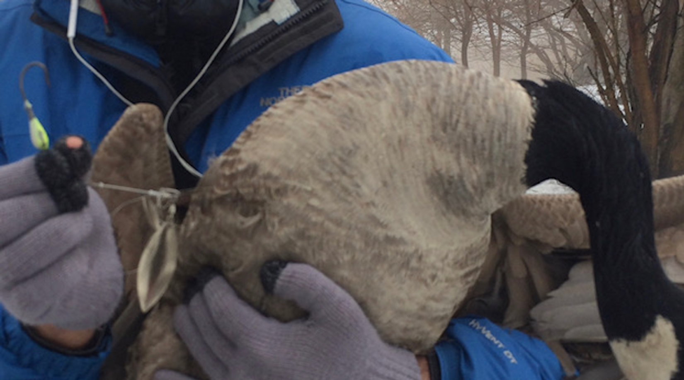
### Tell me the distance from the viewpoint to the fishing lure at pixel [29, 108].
Approximately 67.3 centimetres.

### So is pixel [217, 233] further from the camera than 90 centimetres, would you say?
nope

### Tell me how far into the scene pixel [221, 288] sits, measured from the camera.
Depth: 73.9 centimetres.

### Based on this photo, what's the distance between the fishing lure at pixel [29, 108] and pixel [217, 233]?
Straight line: 16.9 centimetres.

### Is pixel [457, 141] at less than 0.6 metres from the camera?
nope

